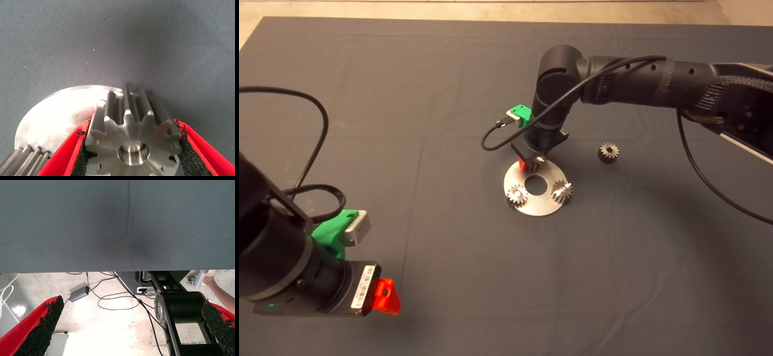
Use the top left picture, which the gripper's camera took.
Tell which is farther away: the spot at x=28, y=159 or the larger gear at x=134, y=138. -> The spot at x=28, y=159
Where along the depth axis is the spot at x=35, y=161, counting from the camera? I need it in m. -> 0.106 m
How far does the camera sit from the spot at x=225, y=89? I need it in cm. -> 9.5 cm
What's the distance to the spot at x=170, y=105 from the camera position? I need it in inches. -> 4.0 in
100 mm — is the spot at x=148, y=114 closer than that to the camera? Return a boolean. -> True
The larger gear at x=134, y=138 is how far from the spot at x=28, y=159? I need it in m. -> 0.085 m
